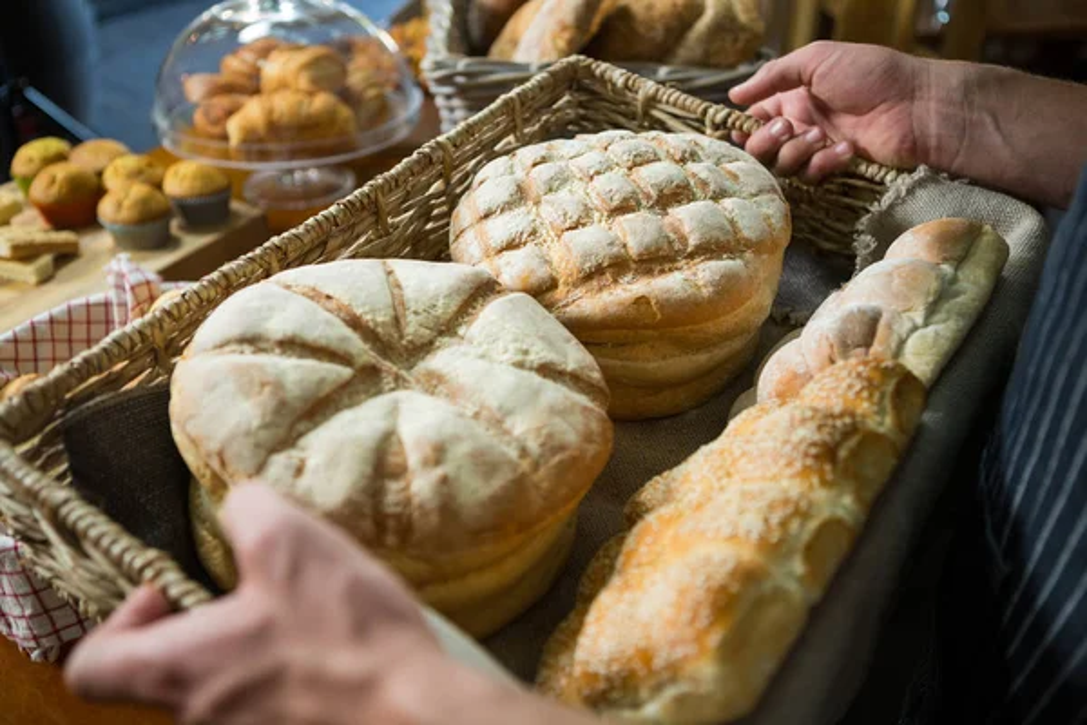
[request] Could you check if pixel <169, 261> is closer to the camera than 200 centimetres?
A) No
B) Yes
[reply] B) Yes
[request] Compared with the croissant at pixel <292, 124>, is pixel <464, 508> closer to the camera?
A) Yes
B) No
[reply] A) Yes
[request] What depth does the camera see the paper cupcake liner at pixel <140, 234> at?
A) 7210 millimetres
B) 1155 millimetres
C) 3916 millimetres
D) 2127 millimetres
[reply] B) 1155 millimetres
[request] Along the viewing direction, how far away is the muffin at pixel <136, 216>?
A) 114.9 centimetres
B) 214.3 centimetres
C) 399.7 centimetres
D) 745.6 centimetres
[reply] A) 114.9 centimetres
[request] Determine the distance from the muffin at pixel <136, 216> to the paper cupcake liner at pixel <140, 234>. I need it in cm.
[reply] 1.6 centimetres.
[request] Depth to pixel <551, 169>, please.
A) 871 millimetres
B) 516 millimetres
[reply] A) 871 millimetres
